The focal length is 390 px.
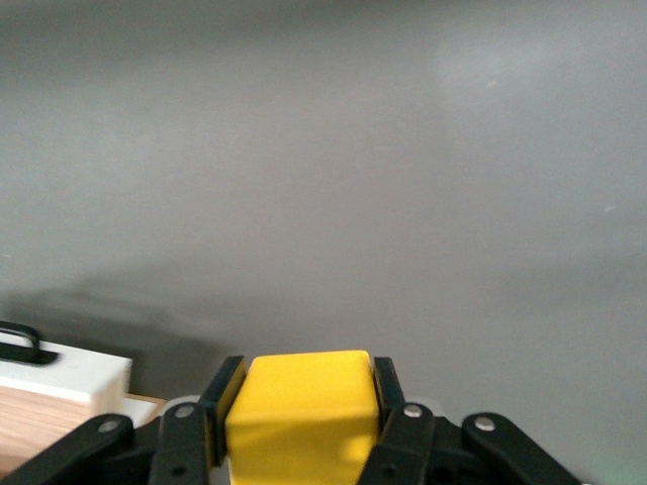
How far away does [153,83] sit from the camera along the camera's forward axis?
50.3 centimetres

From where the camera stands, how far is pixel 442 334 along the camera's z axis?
1.864 feet

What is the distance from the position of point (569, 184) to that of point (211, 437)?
55.9cm

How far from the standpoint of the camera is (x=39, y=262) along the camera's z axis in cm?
55.5

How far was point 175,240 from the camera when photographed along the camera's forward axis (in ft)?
1.791

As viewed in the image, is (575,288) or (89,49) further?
(575,288)

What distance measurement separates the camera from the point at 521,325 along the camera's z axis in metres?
0.563

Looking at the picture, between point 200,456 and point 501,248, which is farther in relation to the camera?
point 501,248

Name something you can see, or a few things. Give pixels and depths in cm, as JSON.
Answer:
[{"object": "block", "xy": [300, 414], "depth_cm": 12.0}]

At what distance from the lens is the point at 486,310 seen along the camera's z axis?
55.9 centimetres

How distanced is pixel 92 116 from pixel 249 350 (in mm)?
385

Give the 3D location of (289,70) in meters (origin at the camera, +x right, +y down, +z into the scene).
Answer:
(-0.046, -0.222, 0.497)

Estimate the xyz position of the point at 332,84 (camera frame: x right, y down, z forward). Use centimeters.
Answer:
(0.8, -20.4, 49.9)

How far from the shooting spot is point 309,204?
0.532 metres

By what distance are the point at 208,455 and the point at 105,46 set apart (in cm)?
56.3

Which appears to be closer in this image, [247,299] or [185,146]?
[185,146]

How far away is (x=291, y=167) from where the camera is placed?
52.2cm

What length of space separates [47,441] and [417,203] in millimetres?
523
